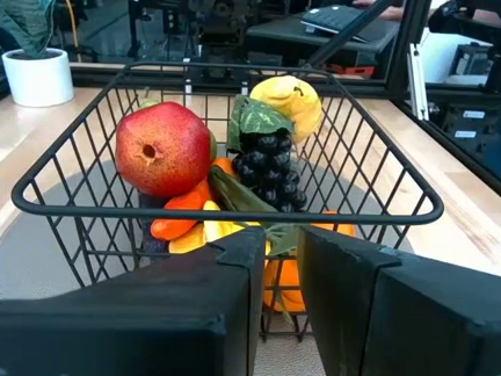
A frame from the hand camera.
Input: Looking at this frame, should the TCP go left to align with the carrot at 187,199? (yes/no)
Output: Yes
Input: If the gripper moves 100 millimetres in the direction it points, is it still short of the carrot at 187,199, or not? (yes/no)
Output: Yes
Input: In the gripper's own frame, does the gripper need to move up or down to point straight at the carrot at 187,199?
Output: Down
